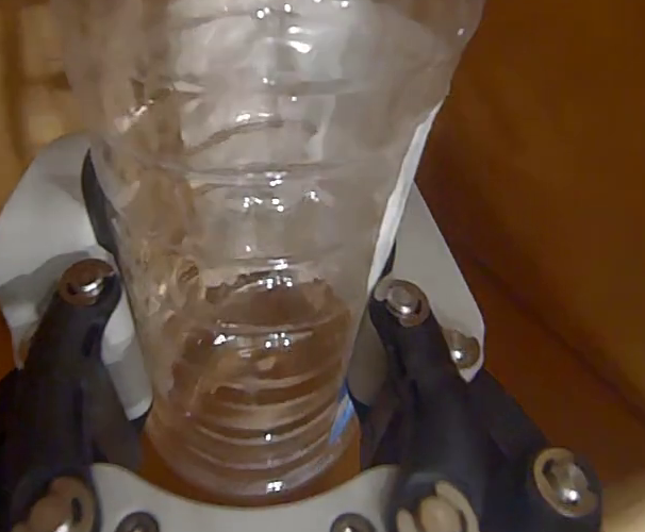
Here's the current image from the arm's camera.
**Question:** Which lies at a shorter distance from the camera: the spot at pixel (525,506) or the spot at pixel (77,151)?
**Answer:** the spot at pixel (525,506)

**Question:** how far between the spot at pixel (110,384) and the spot at pixel (373,495)
**Answer:** 48 mm

**Question:** The spot at pixel (287,409) or the spot at pixel (373,495), farther from camera?
**Answer:** the spot at pixel (287,409)

**Question:** What's the length of the vector from the spot at pixel (287,409) to the spot at pixel (188,276)?
**Answer:** 38 mm

**Question:** Camera-to-spot at pixel (188,276) range?
**Answer:** 94 mm

**Question:** Give me the direct distance from the spot at pixel (525,506) to the spot at pixel (494,458).
**Answer:** 7 mm

